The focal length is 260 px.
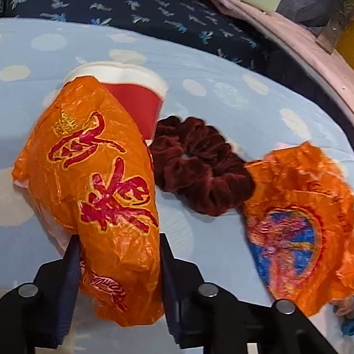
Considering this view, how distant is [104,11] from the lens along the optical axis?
42.7 cm

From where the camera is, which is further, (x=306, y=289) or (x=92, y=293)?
(x=306, y=289)

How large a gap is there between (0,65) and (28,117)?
0.320 ft

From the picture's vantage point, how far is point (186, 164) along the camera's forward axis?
0.17 m

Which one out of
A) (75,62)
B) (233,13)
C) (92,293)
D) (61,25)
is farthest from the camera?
(233,13)

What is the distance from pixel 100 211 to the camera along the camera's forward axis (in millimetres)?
100

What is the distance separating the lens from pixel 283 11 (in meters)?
0.96

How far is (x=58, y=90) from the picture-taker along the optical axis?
0.713 feet

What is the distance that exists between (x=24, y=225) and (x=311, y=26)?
1459 mm

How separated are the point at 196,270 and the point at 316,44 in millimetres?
1191

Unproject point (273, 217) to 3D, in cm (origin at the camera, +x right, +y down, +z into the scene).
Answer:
(7.2, 2.9, 18.3)

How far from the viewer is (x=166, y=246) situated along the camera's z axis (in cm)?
10.8

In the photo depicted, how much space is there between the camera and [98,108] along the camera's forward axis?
0.421 feet

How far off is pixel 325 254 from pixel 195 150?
0.438 feet

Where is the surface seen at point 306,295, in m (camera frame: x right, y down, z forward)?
(0.104, 0.088, 0.170)

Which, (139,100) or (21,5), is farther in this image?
(21,5)

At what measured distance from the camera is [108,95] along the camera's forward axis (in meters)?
0.14

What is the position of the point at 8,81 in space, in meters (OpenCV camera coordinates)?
(-0.159, -0.096, 0.203)

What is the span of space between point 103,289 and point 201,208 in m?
0.10

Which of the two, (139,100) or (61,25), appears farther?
(61,25)

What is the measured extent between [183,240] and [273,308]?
10.5 centimetres

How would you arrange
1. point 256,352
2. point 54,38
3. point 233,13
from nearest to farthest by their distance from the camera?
point 256,352 < point 54,38 < point 233,13

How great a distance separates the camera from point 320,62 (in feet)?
1.81
